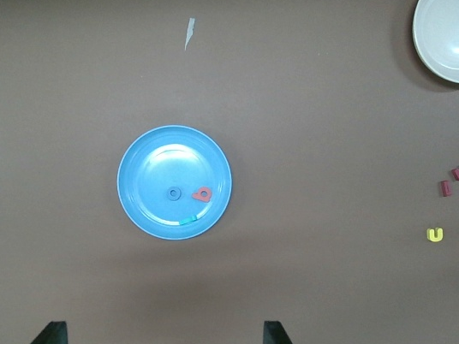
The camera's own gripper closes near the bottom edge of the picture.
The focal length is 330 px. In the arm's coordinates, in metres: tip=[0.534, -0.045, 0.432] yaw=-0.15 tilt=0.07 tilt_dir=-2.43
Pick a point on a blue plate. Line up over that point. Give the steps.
Blue plate: at (174, 181)
Spot straight below the gripper: (192, 204)
Offset right in the image ≈ -0.031 m
Offset up in the image ≈ 0.041 m
Image right, in the arm's axes = (cos(yaw), sin(yaw)) = (cos(-0.15), sin(-0.15)) = (0.989, -0.149)
Image up, in the arm's axes = (-sin(yaw), cos(yaw)) = (0.149, 0.989)
Move = offset right * image right + offset up * image up = -0.031 * (0.989, -0.149) + 0.041 * (0.149, 0.989) = (-0.025, 0.045) m
Goal = tip + move = (0.534, -0.045) + (-0.025, 0.045) = (0.509, 0.000) m
Distance to move = sqrt((-0.025)^2 + 0.045^2) = 0.051 m
Already lined up (within 0.02 m)? 0.051 >= 0.02, so no
